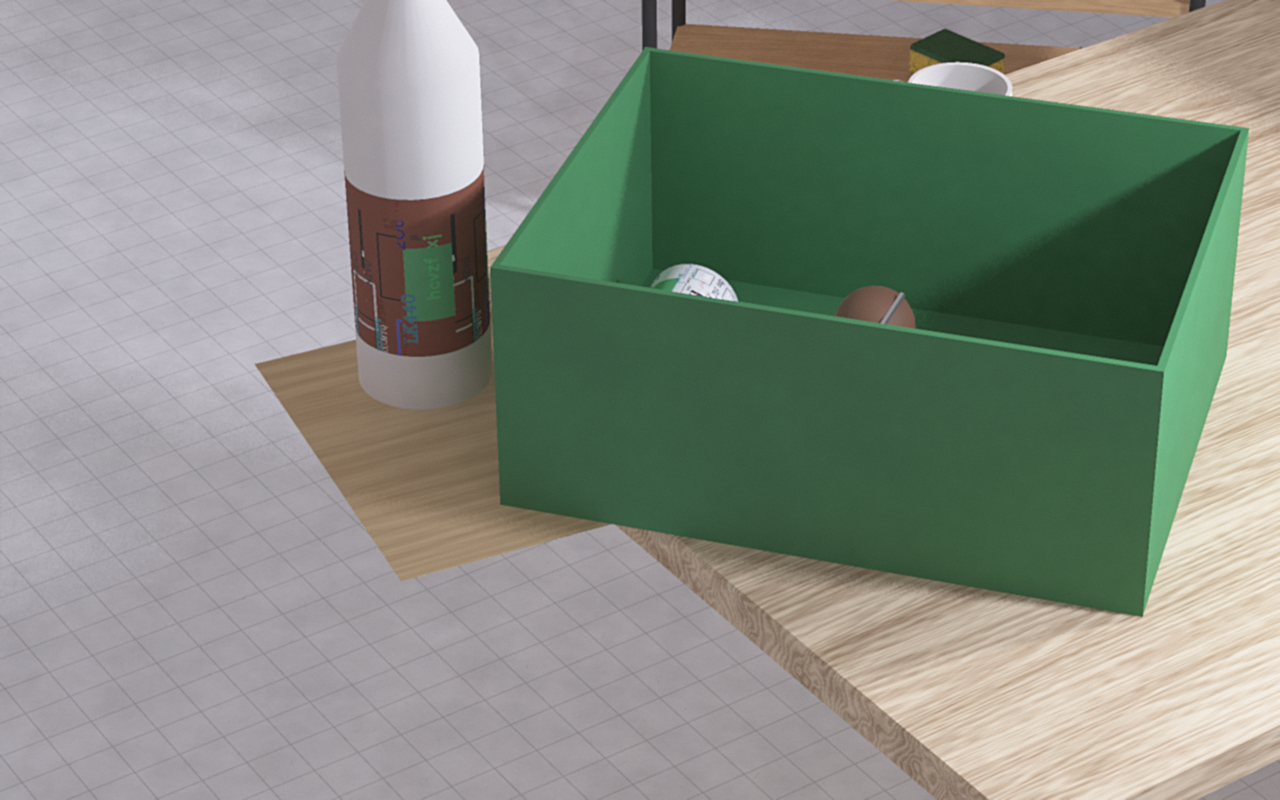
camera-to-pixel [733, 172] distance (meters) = 2.20
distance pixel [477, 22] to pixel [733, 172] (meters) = 1.81
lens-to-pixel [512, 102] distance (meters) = 3.79
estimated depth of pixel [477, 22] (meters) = 3.96
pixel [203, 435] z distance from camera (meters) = 3.21
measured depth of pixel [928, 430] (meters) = 1.90
